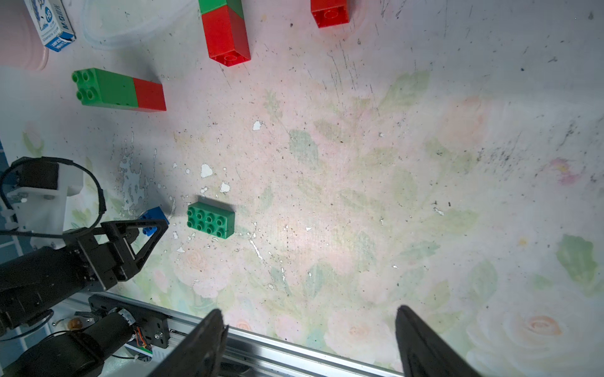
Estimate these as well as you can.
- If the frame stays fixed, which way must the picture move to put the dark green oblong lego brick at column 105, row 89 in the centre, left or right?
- right
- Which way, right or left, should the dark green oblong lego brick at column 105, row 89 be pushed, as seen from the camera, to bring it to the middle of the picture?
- right
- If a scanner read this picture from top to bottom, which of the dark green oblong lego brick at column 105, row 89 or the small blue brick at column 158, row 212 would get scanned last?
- the small blue brick
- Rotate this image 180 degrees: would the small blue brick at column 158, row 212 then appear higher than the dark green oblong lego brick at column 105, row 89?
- yes
